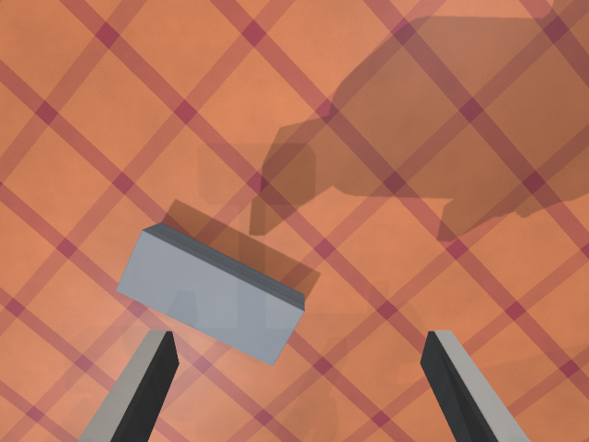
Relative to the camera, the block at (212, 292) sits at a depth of 6.4 in.
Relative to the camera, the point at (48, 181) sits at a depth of 7.0 in.
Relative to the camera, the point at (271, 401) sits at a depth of 7.9 in.
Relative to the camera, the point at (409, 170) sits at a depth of 6.7 in.
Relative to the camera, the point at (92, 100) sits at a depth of 6.6 in.
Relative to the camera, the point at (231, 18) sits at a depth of 6.2 in.
